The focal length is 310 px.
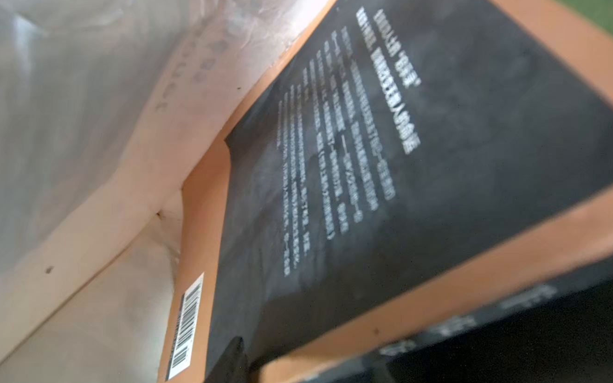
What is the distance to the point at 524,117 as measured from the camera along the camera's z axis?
0.065m

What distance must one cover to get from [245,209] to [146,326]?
109 millimetres

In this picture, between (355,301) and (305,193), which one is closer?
(355,301)

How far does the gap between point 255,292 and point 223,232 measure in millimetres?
49

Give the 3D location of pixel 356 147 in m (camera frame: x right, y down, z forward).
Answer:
(0.016, -0.013, 0.101)

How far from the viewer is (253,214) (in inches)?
5.47

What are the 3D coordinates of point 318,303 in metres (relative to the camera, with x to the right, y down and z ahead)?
(0.003, 0.030, 0.091)

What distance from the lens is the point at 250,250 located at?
0.131 m

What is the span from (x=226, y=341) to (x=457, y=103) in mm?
106

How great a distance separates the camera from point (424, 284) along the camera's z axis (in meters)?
0.071

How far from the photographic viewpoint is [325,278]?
0.304ft

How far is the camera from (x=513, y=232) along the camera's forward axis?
61 mm

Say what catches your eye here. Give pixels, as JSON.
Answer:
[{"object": "navy book", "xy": [540, 364]}]

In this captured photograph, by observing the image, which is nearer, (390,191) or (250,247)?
(390,191)

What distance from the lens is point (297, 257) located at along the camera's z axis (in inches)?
4.18

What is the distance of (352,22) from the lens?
131 millimetres

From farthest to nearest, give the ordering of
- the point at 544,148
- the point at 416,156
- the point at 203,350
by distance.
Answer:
1. the point at 203,350
2. the point at 416,156
3. the point at 544,148
